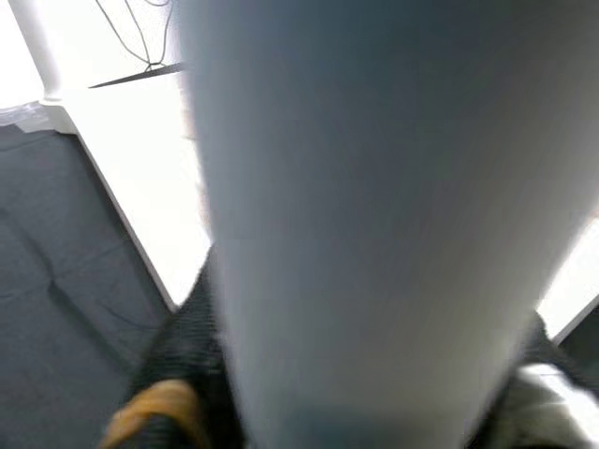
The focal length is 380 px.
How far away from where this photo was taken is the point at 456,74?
4.0cm

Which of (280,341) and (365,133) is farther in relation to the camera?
(280,341)

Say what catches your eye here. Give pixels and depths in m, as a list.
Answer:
- leg (374, 215): 0.047 m

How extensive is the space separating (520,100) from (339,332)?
4.0 cm

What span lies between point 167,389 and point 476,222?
55 mm

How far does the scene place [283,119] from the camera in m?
0.043

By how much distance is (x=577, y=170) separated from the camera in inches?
1.73

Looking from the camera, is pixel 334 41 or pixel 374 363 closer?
pixel 334 41

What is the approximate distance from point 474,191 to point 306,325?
0.106ft

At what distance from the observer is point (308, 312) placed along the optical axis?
5.9 centimetres

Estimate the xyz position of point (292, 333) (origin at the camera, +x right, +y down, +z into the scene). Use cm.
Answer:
(-0.2, 1.9, 6.2)

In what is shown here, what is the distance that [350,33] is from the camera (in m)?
0.038

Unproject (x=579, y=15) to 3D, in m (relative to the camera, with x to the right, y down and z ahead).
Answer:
(0.026, -0.020, 0.036)

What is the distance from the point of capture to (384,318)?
0.057 m

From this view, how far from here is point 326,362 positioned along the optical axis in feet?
0.213

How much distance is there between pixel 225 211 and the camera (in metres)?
0.055

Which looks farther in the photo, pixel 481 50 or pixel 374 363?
pixel 374 363
